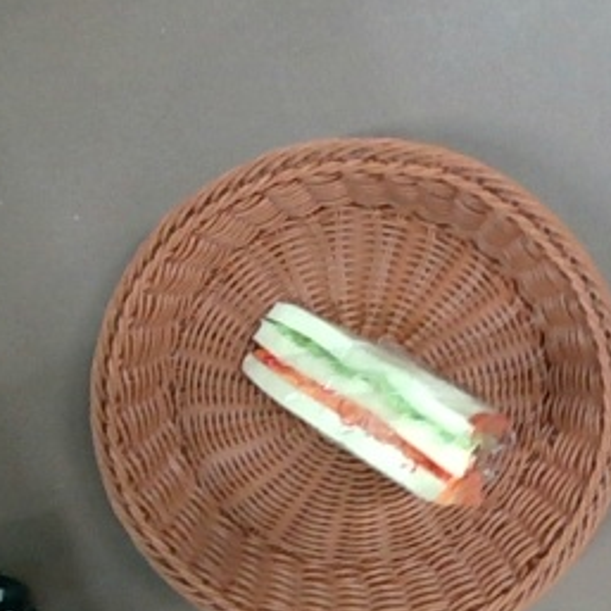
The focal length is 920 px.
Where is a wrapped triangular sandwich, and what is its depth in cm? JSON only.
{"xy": [374, 405], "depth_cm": 46.3}
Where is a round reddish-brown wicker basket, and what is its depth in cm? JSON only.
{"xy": [184, 498], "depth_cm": 54.0}
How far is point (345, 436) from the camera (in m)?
0.469
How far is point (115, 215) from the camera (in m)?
0.532
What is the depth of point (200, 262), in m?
0.509
